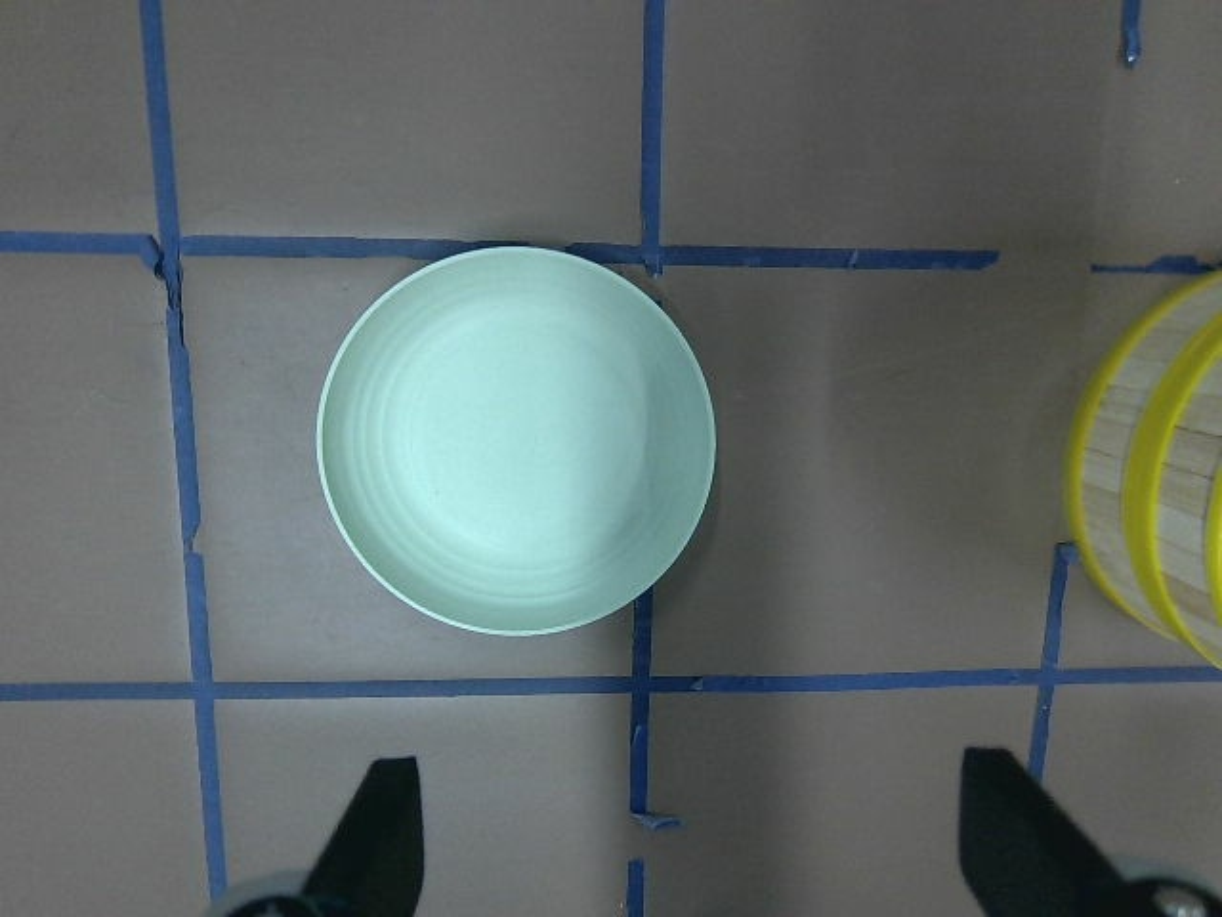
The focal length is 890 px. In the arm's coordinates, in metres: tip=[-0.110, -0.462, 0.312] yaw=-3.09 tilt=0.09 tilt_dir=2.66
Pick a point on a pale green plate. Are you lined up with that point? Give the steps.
Pale green plate: at (520, 444)
Spot straight below the gripper: (597, 474)
Error right in the image ≈ -0.040 m
Error up in the image ≈ 0.018 m
Image right, in the arm's axes = (cos(yaw), sin(yaw)) = (cos(-3.09), sin(-3.09)) = (-0.999, -0.052)
Image up, in the arm's axes = (-sin(yaw), cos(yaw)) = (0.052, -0.999)
Move = error right × image right + error up × image up = -0.040 × (-0.999, -0.052) + 0.018 × (0.052, -0.999) = (0.041, -0.016) m
New position = tip + move = (-0.110, -0.462) + (0.041, -0.016) = (-0.069, -0.478) m
Distance to move = √(0.041² + (-0.016)²) = 0.044 m
Lined up (within 0.02 m)? 0.044 ≥ 0.02, so no
